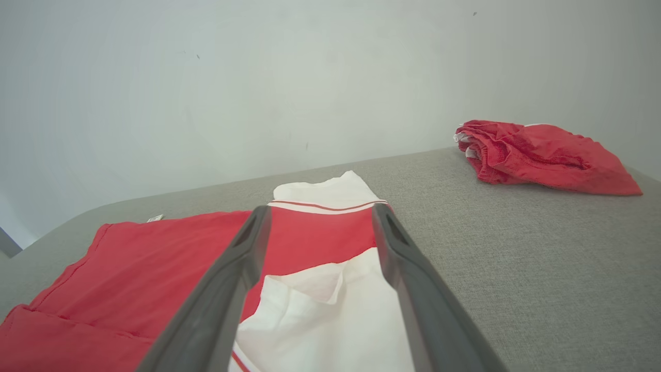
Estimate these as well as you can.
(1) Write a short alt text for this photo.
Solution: A gripper reaches over a red and white garment spread on a grey surface, with a bundled red cloth nearby.
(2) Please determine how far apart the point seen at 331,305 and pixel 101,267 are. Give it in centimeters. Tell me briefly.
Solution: Looks like 28.1cm.
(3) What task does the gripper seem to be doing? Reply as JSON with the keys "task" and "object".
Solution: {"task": "folding or handling clothes", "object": "red and white garment"}
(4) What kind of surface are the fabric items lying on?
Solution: A grey, fabric-like surface
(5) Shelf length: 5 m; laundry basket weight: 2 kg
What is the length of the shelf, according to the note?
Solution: The shelf is 5 m long.
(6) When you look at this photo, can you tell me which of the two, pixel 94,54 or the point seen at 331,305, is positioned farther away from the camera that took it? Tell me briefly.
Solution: The more distant is pixel 94,54.
